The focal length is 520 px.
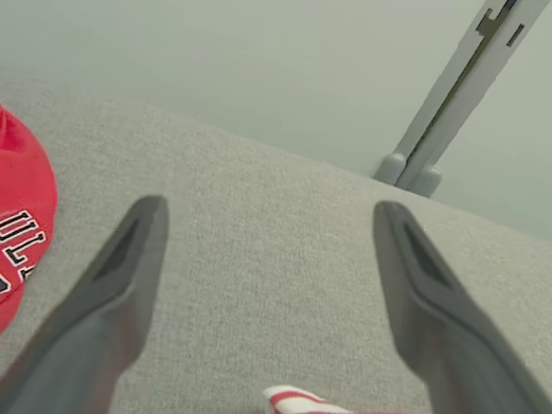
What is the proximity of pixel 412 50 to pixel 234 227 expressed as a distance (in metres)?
0.553

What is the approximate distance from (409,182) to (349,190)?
49.6cm

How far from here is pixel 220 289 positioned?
11.52 inches

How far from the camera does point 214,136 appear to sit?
44.4cm

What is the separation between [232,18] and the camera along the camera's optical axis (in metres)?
0.737

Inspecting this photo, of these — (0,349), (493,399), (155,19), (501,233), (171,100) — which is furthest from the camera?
(171,100)

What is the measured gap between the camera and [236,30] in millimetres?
746

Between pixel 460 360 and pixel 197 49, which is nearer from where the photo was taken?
pixel 460 360

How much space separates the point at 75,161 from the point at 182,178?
72 millimetres

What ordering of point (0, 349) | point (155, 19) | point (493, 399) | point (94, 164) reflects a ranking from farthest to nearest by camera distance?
1. point (155, 19)
2. point (94, 164)
3. point (0, 349)
4. point (493, 399)

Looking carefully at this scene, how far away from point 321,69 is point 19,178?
0.591m

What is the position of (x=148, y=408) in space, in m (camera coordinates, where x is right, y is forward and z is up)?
(-0.055, 0.226, -0.088)

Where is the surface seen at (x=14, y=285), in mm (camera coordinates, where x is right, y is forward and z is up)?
(-121, 235, -36)

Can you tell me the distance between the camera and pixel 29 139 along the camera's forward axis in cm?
29.3

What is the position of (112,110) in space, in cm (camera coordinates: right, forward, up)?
(-13.0, 40.5, 7.7)

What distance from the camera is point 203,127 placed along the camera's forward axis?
1.476 ft

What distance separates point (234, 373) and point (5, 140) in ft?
0.605

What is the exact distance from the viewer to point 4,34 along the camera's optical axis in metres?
0.732

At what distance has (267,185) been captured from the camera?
39.9 cm

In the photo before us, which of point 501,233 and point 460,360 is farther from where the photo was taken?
point 501,233

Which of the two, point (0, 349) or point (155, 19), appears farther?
point (155, 19)

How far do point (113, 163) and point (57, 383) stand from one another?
0.968 feet

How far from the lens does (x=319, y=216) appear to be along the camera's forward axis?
390 mm
